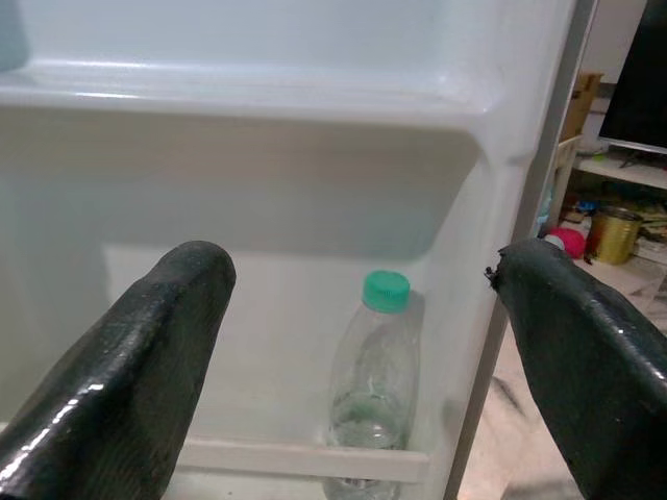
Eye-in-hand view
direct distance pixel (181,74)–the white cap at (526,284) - Not in frame.
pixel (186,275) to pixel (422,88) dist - 193 millimeters.
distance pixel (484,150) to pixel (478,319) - 80 millimeters.
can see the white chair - NO.
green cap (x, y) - (386,291)
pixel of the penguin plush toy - No penguin plush toy in this image.
